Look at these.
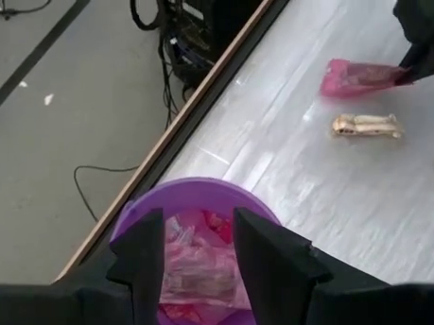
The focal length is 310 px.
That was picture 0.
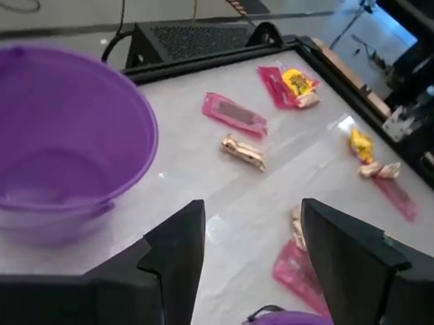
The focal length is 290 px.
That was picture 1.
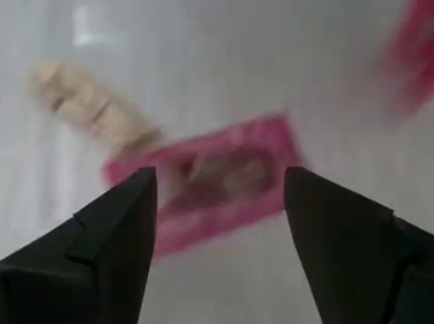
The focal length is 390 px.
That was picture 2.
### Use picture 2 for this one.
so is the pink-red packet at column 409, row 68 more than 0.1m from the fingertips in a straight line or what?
Yes

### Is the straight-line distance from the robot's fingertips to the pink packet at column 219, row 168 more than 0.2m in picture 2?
No

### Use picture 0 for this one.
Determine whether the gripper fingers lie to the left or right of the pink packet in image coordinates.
left

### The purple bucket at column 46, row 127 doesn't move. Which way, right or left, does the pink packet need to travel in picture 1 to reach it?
left

